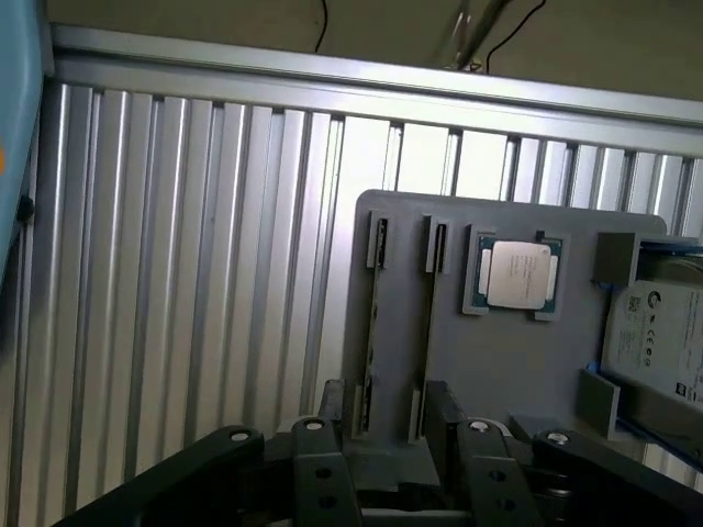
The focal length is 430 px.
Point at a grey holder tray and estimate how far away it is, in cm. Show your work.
Pixel: (509, 361)
Endpoints: (347, 313), (601, 335)
Apparent size = √((601 − 347)² + (335 − 313)²) = 255 px
Actual size ≈ 17.3 cm
Depth = focal length × actual size / apparent size = 430 × 17.3 / 255 = 29.2 cm
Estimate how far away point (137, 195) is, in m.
0.292
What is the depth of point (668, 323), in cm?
23.1
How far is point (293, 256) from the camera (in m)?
0.297
